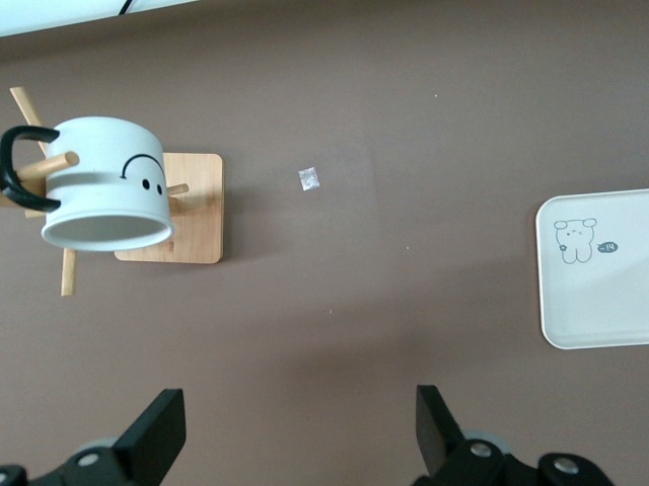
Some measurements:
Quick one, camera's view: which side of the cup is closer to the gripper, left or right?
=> right
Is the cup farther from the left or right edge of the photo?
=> right
